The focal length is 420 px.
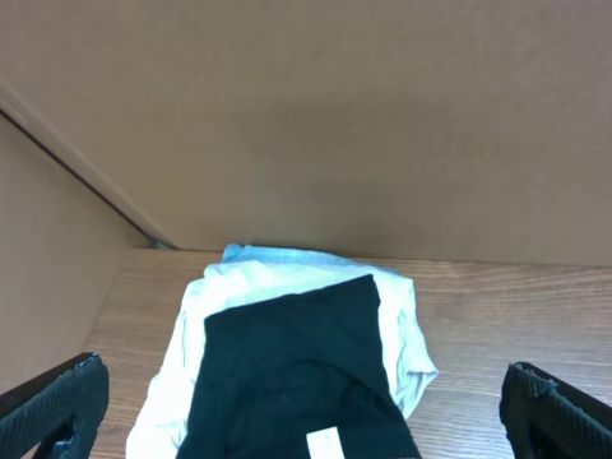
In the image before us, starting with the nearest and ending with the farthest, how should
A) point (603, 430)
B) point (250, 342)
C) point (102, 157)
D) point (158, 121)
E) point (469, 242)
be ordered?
point (603, 430)
point (158, 121)
point (250, 342)
point (102, 157)
point (469, 242)

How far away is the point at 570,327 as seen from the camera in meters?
0.469

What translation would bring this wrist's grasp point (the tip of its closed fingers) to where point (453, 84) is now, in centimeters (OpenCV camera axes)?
(10.2, -13.4, 19.0)

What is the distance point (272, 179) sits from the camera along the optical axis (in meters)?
0.421

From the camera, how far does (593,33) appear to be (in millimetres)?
239

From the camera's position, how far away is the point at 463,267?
21.03 inches

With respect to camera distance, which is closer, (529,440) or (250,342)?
(529,440)

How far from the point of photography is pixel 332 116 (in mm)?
329

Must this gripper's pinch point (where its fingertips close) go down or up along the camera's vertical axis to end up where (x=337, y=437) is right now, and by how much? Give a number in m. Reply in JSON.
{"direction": "down", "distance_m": 0.143}

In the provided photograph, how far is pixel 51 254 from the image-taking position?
0.529m

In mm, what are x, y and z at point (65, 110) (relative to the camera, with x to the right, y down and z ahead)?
(-216, -107, 371)

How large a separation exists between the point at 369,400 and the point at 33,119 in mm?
419

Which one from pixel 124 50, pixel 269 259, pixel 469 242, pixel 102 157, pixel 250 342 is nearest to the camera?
pixel 124 50

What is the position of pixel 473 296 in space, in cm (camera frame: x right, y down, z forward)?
(20.8, 8.3, 51.2)

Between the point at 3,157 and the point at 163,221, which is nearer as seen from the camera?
the point at 3,157

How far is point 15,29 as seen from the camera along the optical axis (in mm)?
296

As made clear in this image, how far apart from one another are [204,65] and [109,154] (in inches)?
7.36

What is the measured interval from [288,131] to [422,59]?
126 millimetres

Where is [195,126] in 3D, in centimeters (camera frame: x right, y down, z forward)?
(-9.7, -9.0, 36.3)

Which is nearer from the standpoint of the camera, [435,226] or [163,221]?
[435,226]

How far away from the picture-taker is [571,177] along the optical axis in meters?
0.356

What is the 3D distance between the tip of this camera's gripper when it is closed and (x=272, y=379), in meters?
0.302

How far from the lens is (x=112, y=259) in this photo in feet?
2.077

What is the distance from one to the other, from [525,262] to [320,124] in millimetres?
333

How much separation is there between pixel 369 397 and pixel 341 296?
0.097 meters

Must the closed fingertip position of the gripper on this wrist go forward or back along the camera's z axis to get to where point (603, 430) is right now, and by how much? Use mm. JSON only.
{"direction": "back", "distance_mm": 31}

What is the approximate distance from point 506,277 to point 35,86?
1.773 feet
